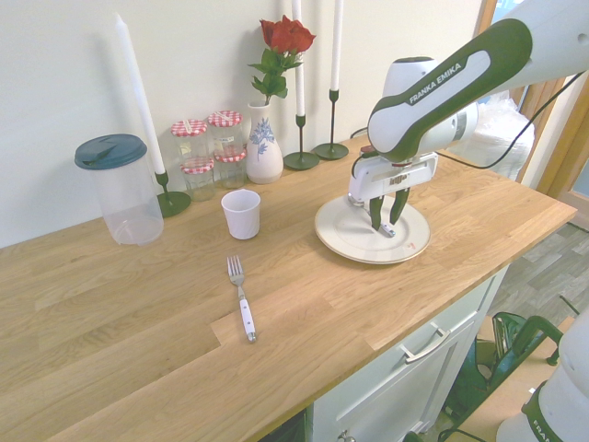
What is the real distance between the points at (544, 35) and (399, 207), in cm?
44.5
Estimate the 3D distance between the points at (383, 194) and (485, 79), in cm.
34.1
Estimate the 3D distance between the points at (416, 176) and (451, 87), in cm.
31.7
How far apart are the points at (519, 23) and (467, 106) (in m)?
0.10
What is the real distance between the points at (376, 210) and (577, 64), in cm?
42.5
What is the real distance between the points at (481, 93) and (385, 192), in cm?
32.1
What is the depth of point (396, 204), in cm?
77.7
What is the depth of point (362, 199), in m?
0.70
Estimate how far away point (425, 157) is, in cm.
70.3
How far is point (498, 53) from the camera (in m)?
0.38
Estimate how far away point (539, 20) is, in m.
0.36
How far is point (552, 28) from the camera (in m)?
0.35
